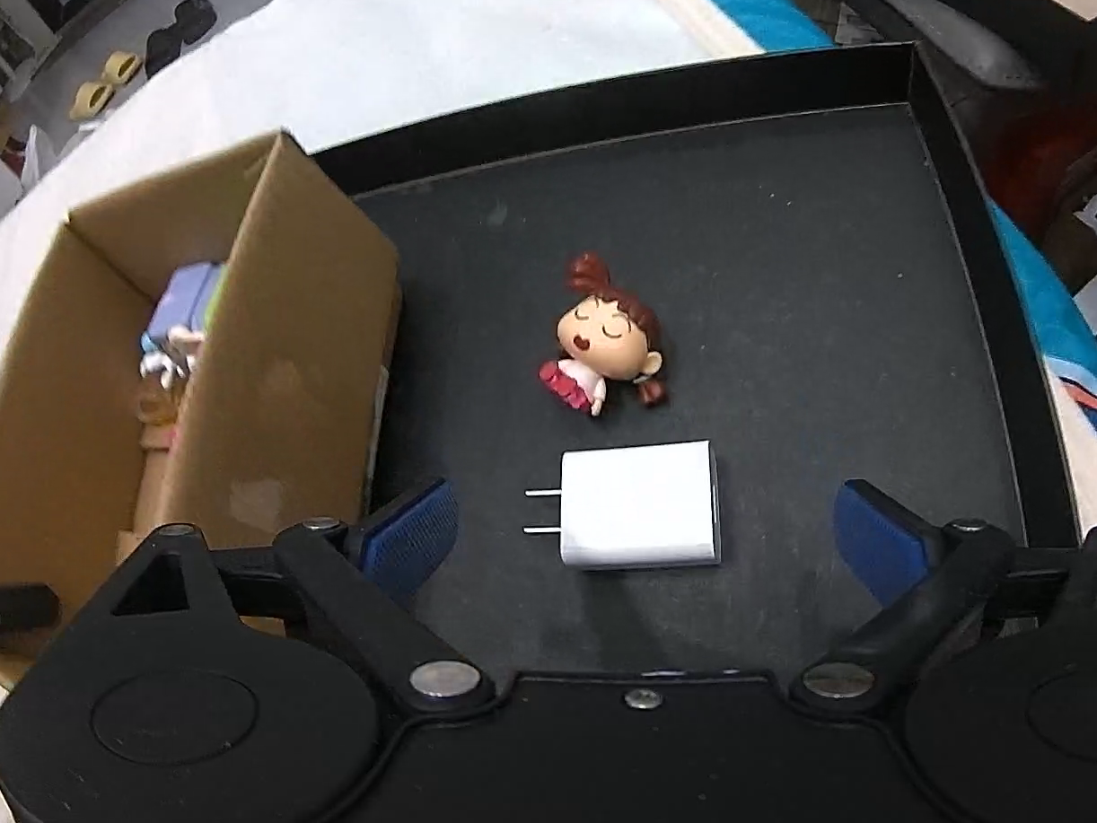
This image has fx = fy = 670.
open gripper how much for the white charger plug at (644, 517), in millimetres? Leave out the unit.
48
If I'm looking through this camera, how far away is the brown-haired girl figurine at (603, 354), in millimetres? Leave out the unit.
211
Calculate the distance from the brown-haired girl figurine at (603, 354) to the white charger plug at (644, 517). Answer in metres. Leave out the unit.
0.053
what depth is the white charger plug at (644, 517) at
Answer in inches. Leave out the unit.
7.4
